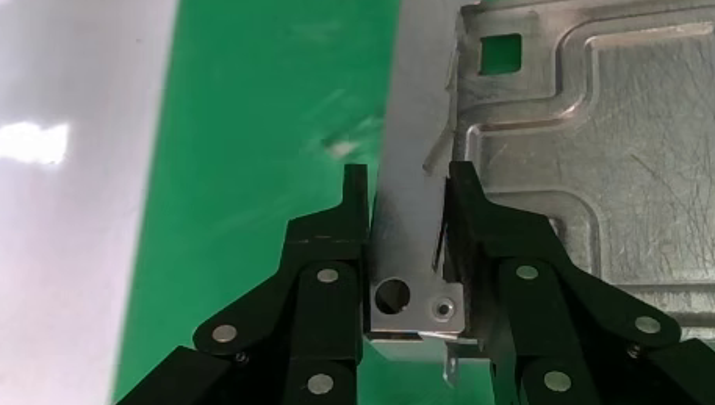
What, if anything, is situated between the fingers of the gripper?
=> A narrow silver metal part
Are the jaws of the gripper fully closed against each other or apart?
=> The jaws are apart, with a gap between them.
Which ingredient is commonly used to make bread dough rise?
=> Yeast
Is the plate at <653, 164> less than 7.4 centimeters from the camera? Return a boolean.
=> False
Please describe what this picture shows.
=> A black two-fingered gripper is positioned around a narrow silver metal part with holes at its end, beside a larger stamped metal panel on a green surface.
